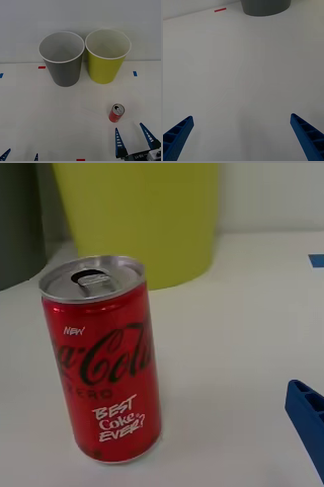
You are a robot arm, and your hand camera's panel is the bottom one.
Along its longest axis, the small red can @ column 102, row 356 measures 4.4 in.
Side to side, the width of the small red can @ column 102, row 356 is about 1.9 in.
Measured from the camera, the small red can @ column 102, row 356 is 7.2 in away.
